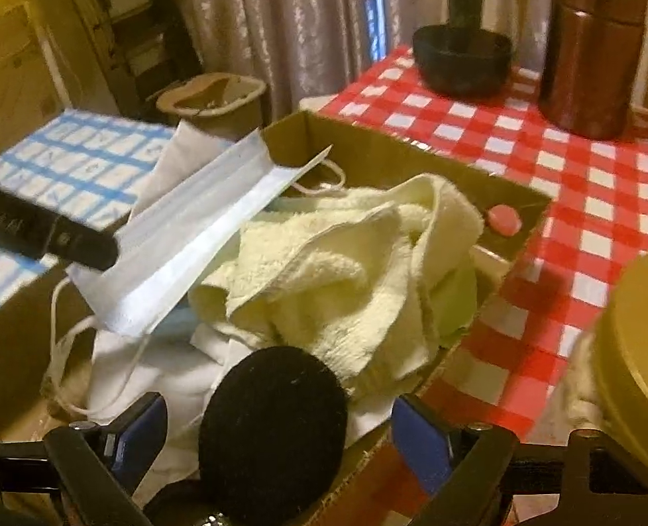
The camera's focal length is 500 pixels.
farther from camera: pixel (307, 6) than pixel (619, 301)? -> yes
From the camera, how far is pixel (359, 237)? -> About 22.7 centimetres.
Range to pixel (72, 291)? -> The depth is 27.6 centimetres.
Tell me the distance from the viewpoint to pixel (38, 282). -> Close to 25.9 centimetres.
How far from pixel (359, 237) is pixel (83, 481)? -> Looks like 17.3 centimetres.
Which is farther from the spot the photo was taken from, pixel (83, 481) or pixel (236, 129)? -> Pixel (236, 129) is further.
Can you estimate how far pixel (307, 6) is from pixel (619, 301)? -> 176.4 centimetres or so.
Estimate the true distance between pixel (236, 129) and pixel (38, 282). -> 165.6 centimetres or so.
